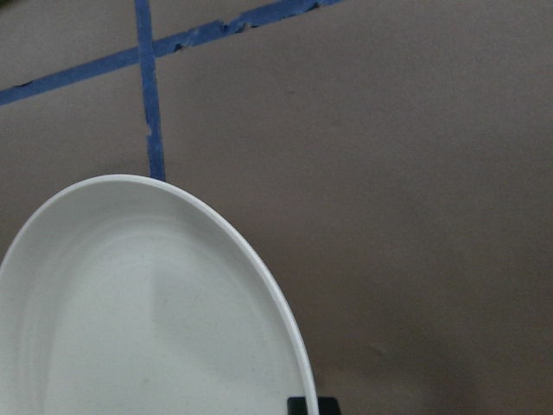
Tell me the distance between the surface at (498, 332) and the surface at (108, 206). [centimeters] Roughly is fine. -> 18 centimeters
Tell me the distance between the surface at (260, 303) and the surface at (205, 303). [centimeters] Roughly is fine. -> 3 centimeters
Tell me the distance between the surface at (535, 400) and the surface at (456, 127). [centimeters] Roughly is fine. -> 11 centimeters
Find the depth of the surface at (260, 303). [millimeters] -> 181 millimeters
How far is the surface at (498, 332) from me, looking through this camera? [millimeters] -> 158 millimeters
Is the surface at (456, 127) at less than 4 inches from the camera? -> No
